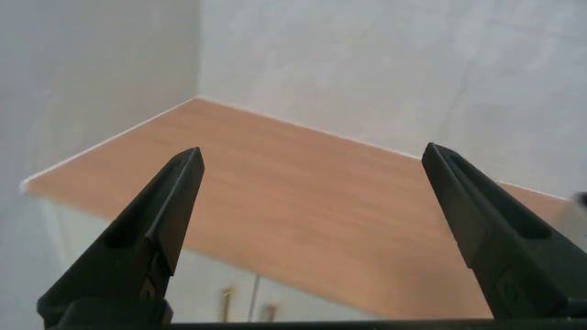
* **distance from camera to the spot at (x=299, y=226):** 511 millimeters
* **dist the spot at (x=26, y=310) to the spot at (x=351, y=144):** 845 millimeters
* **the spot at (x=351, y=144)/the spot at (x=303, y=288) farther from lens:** the spot at (x=351, y=144)
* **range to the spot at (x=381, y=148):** 908 millimeters
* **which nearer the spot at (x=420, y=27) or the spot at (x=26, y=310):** the spot at (x=26, y=310)
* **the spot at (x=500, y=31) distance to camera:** 693 millimeters
